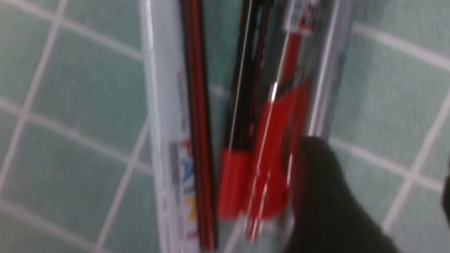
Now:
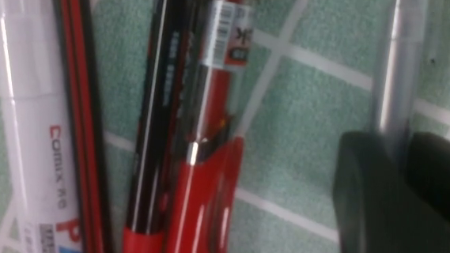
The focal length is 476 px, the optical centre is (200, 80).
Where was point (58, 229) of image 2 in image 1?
[180, 146]
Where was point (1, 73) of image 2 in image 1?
[144, 37]
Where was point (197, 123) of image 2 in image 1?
[277, 72]
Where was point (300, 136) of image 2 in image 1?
[351, 83]
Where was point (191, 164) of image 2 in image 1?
[271, 101]
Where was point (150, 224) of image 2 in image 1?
[241, 144]
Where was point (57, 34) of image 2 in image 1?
[180, 10]
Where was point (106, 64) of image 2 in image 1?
[210, 33]
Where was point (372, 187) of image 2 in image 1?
on the gripper
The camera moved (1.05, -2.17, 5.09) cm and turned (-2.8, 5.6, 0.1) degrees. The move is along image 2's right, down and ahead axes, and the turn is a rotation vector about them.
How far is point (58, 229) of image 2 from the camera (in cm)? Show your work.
In image 1: (180, 146)
Lens distortion: small
Without the rotation = (180, 146) rotated by (2.8, -5.6, -0.1) degrees = (133, 123)
Parallax in y = 123 - 229 = -106 px
Pixels from centre = 123 - 80 = 43 px
Depth = (focal length * move down - pixels from centre * move ahead) / parallax = (476 * (-2.17) - 43 * 5.09) / (-106) = (-1032.92 - 218.87) / (-106) = -1251.79 / (-106) = 11.8 cm
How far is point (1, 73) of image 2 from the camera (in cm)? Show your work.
In image 1: (144, 37)
Lens distortion: small
Without the rotation = (144, 37) rotated by (2.8, -5.6, -0.1) degrees = (96, 13)
Parallax in x = 96 - 1 = 95 px
Pixels from centre = 96 - 200 = -104 px
Depth = (focal length * move right - pixels from centre * move ahead) / parallax = (476 * 1.05 - (-104) * 5.09) / 95 = (499.8 - (-529.36)) / 95 = 1029.16 / 95 = 10.8 cm
